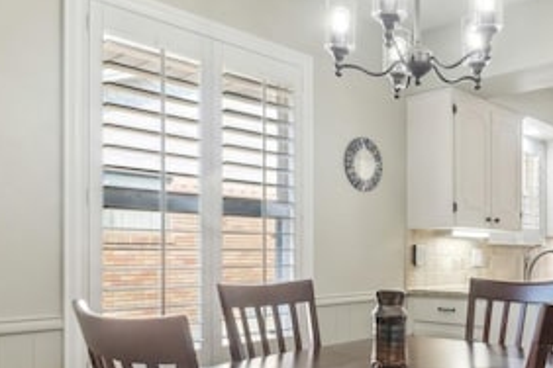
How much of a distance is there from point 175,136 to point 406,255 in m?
1.73

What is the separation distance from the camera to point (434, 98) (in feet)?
11.9

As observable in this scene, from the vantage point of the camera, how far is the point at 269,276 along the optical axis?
9.73 ft

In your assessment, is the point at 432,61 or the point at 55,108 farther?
the point at 55,108

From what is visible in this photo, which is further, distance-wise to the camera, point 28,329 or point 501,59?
point 501,59

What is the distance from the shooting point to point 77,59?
245 cm

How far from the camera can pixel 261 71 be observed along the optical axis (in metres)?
3.01

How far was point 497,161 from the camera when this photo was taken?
3.90 meters

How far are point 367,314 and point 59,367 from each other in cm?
170

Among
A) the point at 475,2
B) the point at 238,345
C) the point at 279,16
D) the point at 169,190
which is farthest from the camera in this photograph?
the point at 279,16

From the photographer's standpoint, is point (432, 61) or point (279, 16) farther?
point (279, 16)

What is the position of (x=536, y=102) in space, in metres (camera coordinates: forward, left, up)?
(4.41, -2.03, 0.64)

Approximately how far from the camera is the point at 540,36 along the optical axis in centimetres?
303

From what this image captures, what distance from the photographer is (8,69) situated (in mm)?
2313

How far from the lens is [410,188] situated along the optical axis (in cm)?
368

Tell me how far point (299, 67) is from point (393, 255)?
1.27 metres

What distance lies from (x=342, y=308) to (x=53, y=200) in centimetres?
159

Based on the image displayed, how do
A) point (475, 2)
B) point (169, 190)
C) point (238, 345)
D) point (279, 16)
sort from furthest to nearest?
point (279, 16), point (169, 190), point (238, 345), point (475, 2)

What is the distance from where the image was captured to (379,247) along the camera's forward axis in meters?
3.50

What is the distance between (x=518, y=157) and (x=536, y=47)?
1274mm

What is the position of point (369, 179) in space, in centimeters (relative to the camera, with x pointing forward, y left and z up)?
(348, -56, 2)

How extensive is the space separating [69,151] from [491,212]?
262cm

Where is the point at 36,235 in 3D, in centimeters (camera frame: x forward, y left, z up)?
(231, 84, -20)
